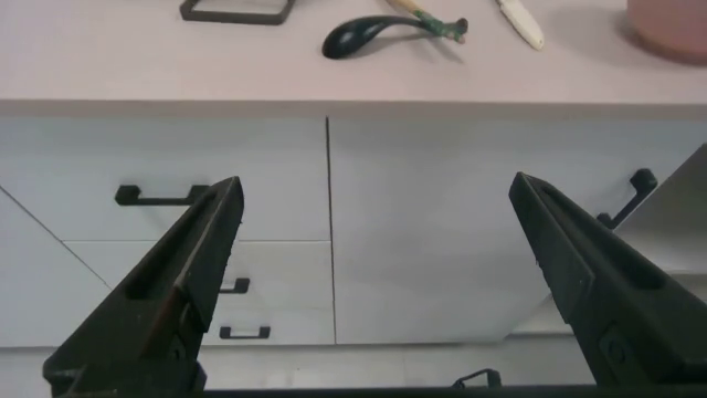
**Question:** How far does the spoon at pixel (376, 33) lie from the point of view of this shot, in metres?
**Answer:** ~0.353 m.

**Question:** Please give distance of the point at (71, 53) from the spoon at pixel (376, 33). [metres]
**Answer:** ~0.309 m.

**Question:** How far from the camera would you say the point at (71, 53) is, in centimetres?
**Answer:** ~36.4 cm.

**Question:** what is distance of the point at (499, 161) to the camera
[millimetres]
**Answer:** ~390 mm.

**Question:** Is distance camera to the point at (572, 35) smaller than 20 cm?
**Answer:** No.

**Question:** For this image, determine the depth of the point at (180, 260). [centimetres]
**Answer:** ~8.9 cm.

